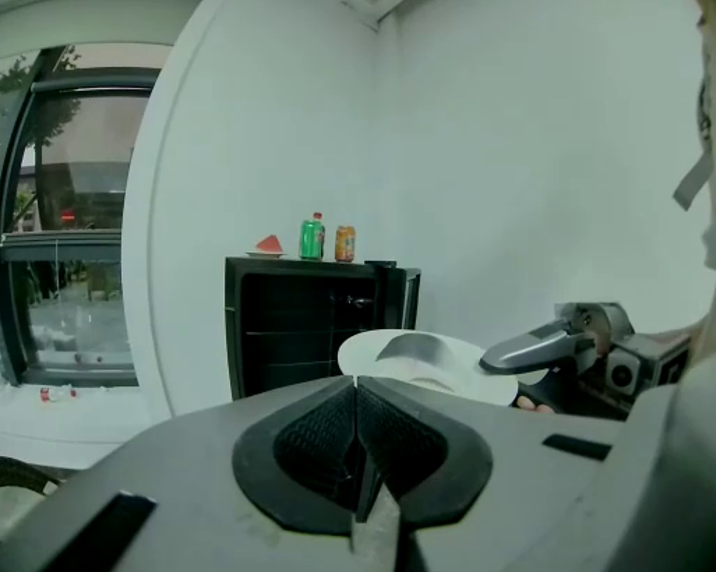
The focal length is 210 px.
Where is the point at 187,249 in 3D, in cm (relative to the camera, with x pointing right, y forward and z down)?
(-56.0, 56.9, -11.9)

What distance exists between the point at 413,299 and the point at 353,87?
1042mm

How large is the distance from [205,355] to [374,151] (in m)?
1.124

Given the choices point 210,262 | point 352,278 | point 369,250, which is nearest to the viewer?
point 352,278

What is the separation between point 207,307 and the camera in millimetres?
631

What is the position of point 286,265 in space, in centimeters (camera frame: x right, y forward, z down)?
(-15.2, 43.3, -4.3)

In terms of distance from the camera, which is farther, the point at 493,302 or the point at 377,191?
the point at 377,191

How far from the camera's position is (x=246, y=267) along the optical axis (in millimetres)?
400

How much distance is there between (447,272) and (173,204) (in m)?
0.982

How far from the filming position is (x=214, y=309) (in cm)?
64.4

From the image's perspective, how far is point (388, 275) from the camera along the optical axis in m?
0.497

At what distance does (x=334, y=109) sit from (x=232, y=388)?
42.68 inches

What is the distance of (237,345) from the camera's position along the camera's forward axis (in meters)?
0.411

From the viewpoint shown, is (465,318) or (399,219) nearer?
(465,318)

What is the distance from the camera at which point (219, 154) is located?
0.561 meters

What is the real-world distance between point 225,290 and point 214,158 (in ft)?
1.700

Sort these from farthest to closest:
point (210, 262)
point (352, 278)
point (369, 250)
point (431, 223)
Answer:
point (369, 250) → point (431, 223) → point (210, 262) → point (352, 278)

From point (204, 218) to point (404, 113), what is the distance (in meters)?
0.986

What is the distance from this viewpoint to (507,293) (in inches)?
23.41

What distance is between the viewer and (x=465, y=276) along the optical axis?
70.0 cm

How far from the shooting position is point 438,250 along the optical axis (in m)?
0.773

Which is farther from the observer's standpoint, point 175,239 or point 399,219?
point 399,219

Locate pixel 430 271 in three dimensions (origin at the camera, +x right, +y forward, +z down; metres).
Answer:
(0.286, 0.806, -0.057)
